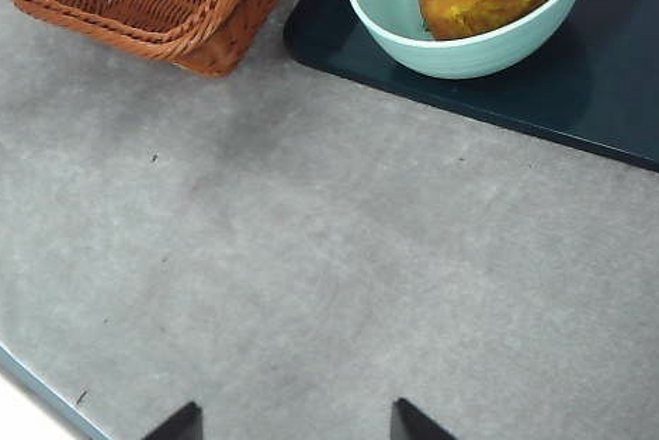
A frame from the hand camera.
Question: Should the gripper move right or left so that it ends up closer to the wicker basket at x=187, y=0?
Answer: left

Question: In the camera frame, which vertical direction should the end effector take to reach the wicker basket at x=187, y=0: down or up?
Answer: up

